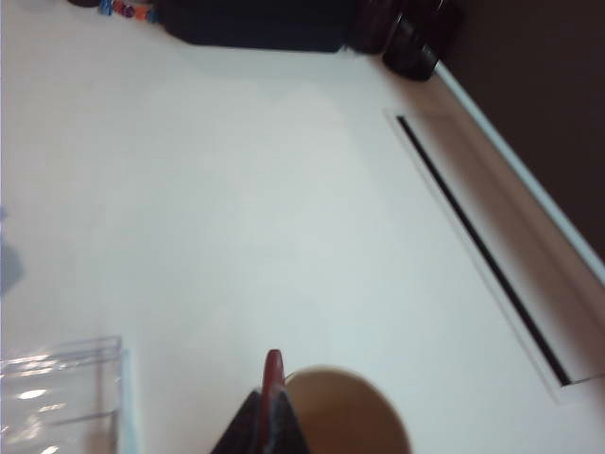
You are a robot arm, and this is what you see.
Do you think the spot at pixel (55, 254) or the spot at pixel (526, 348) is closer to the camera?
spot at pixel (55, 254)

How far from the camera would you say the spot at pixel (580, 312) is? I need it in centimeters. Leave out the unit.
42.4

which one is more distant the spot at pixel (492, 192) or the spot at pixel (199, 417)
spot at pixel (492, 192)

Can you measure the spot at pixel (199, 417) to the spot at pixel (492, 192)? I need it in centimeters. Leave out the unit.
41.5

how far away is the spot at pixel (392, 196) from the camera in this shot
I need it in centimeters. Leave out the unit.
46.2

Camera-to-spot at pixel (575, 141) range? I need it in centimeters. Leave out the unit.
47.3

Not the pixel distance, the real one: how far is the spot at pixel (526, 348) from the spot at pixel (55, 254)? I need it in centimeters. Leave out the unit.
38.7

